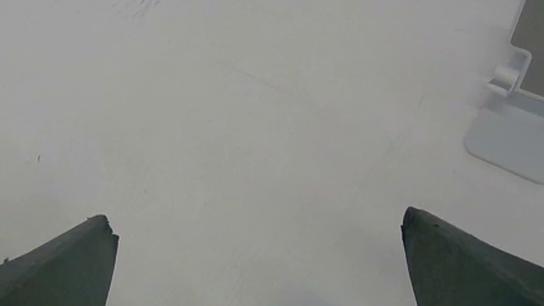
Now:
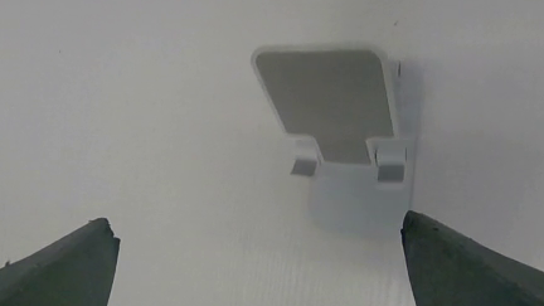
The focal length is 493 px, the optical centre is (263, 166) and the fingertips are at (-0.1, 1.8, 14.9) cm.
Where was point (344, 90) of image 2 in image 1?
out of view
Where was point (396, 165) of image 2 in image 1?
out of view
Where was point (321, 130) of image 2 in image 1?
out of view
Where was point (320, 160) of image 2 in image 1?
[516, 85]
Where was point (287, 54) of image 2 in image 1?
out of view
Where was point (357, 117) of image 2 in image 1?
out of view
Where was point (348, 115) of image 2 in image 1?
out of view
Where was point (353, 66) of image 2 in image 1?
out of view
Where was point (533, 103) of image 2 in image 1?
out of view
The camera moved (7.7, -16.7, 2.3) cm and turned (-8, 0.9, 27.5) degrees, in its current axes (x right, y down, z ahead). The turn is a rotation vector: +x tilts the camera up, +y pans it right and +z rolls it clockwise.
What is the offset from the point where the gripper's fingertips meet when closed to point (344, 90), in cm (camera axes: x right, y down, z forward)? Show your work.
Match in image 1: out of view, so can't triangulate
Depth by eye ≈ 23.4 cm
Right of the camera = (x − centre x) × depth ÷ focal length = (344 − 263) × 23.4 ÷ 493 = 3.8 cm
Down from the camera = (y − centre y) × depth ÷ focal length = (90 − 166) × 23.4 ÷ 493 = -3.6 cm
From the fingertips = (right, down, depth) − fingertips = (3.8, -3.6, 23.4) − (-0.1, 1.8, 14.9) = (3.9, -5.4, 8.5) cm
Between the fingers? no
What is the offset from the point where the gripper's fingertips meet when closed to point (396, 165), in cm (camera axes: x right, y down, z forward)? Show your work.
Match in image 1: out of view, so can't triangulate
Depth by eye ≈ 28.1 cm
Right of the camera = (x − centre x) × depth ÷ focal length = (396 − 263) × 28.1 ÷ 493 = 7.6 cm
Down from the camera = (y − centre y) × depth ÷ focal length = (165 − 166) × 28.1 ÷ 493 = -0.1 cm
From the fingertips = (right, down, depth) − fingertips = (7.6, -0.1, 28.1) − (-0.1, 1.8, 14.9) = (7.7, -1.9, 13.2) cm
Between the fingers? no
